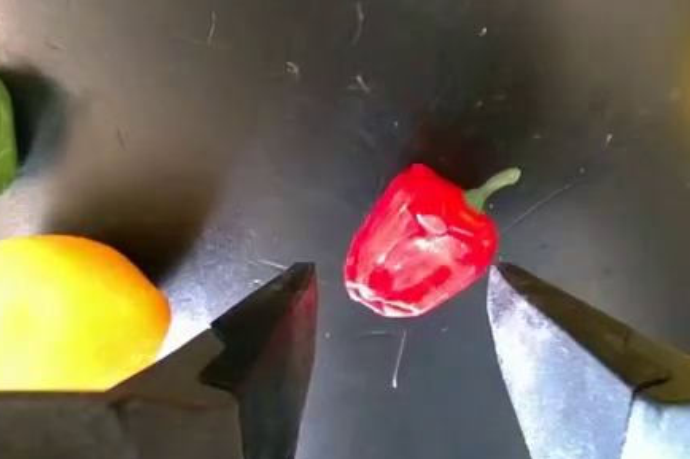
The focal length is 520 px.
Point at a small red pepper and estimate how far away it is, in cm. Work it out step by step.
Position in the image: (418, 246)
Opposite edges: (401, 316), (444, 179)
Apparent span = √((444 − 401)² + (316 − 179)²) = 144 px
Real span ≈ 3.1 cm
Distance = focal length × real span / apparent span = 520 × 3.1 / 144 = 11.2 cm
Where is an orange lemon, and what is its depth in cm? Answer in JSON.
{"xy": [10, 312], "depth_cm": 11.3}
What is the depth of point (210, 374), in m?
0.061
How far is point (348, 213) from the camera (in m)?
0.131
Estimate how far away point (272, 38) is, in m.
0.118
